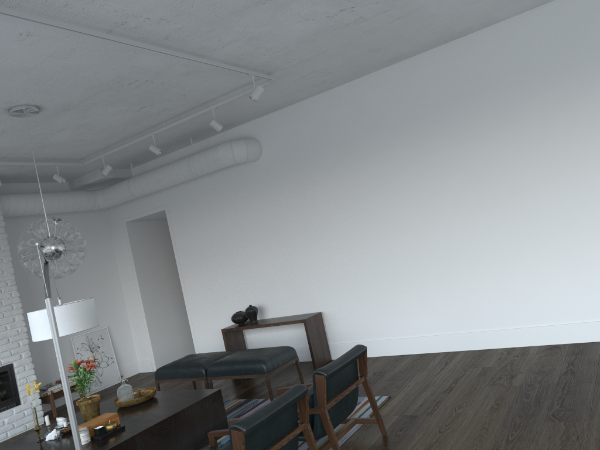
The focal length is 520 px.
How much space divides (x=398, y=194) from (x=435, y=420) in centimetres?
267

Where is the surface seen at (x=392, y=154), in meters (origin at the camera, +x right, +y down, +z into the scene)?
(1.05, -0.79, 5.85)

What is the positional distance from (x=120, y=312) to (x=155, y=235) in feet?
4.49

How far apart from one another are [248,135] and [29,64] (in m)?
3.37

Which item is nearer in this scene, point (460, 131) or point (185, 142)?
point (460, 131)

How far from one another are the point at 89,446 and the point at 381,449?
2.11 metres

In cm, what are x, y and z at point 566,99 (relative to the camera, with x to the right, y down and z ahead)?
(251, -118, 488)

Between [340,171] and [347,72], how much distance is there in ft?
3.81

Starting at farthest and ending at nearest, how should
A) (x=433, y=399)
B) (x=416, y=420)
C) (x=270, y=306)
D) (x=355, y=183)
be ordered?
(x=270, y=306), (x=355, y=183), (x=433, y=399), (x=416, y=420)

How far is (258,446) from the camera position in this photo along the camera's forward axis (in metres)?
2.82

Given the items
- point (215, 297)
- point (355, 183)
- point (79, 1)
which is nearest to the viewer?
point (79, 1)

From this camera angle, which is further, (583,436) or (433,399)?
(433,399)

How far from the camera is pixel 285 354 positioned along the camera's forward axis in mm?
5498

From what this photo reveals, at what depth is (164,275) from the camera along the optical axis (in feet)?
29.0

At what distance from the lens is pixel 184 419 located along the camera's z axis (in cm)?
425

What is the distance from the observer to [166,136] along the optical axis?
6.68 meters

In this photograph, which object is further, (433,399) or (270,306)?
(270,306)

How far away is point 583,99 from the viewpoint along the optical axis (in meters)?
4.81

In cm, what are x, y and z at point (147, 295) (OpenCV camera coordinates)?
(-248, 114, 846)

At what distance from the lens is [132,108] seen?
5.30 m

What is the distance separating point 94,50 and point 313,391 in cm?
288

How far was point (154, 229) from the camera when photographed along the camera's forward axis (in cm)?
886

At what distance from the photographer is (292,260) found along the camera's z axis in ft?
22.0
